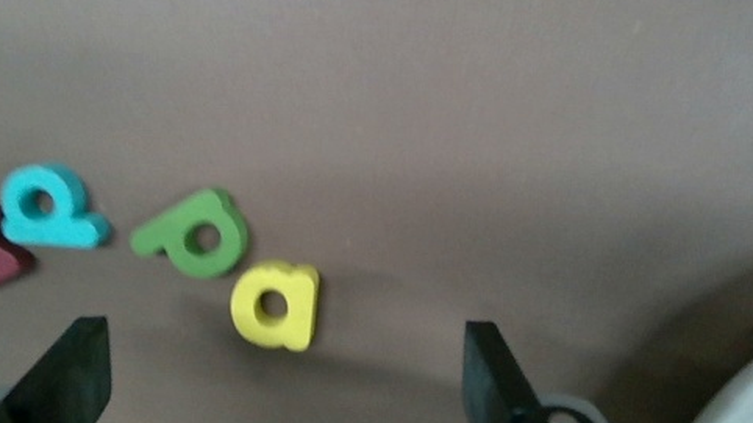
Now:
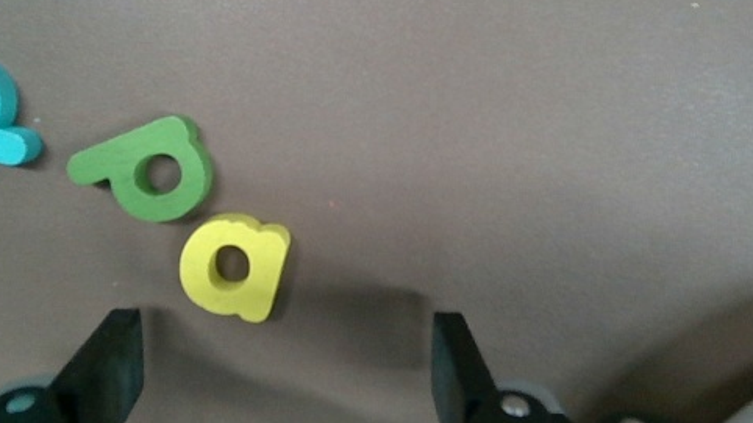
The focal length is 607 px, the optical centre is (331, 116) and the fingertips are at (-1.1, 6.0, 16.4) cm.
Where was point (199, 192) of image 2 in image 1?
[237, 248]
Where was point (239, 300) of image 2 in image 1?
[284, 334]
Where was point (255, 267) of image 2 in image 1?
[292, 305]
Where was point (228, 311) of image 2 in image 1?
[277, 344]
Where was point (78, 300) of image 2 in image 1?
[157, 351]
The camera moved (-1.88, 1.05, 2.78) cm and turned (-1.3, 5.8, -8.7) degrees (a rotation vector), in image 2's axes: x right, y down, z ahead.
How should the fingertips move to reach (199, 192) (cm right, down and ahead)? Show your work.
Same point in image 1: (237, 248)
Lens distortion: small
Corrected for the turn = (237, 248) rotated by (1.3, -5.8, 8.7) degrees = (155, 216)
Shift in x = 155 - 199 = -44 px
Pixels from centre = 155 - 331 = -176 px
Depth = (focal length × move right - pixels from centre × move ahead) / shift = (607 × (-1.88) - (-176) × 2.78) / (-44) = (-1141.16 - (-489.28)) / (-44) = -651.88 / (-44) = 14.8 cm
Right of the camera = (x - centre x) × depth / focal length = (199 - 331) × 14.8 / 607 = -3.2 cm
Down from the camera = (y - centre y) × depth / focal length = (192 - 116) × 14.8 / 607 = 1.9 cm
From the fingertips = (right, down, depth) - fingertips = (-3.2, 1.9, 14.8) - (-1.1, 6.0, 16.4) = (-2.1, -4.1, -1.6) cm
Between the fingers? no
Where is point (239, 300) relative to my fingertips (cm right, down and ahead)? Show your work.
Same point in image 1: (284, 334)
Lens distortion: small
Corrected for the turn = (284, 334) rotated by (1.3, -5.8, 8.7) degrees = (190, 308)
Shift in x = 190 - 239 = -49 px
Pixels from centre = 190 - 331 = -141 px
Depth = (focal length × move right - pixels from centre × move ahead) / shift = (607 × (-1.88) - (-141) × 2.78) / (-49) = (-1141.16 - (-391.98)) / (-49) = -749.18 / (-49) = 15.3 cm
Right of the camera = (x - centre x) × depth / focal length = (239 - 331) × 15.3 / 607 = -2.3 cm
Down from the camera = (y - centre y) × depth / focal length = (300 - 116) × 15.3 / 607 = 4.6 cm
From the fingertips = (right, down, depth) - fingertips = (-2.3, 4.6, 15.3) - (-1.1, 6.0, 16.4) = (-1.2, -1.4, -1.1) cm
Between the fingers? maybe
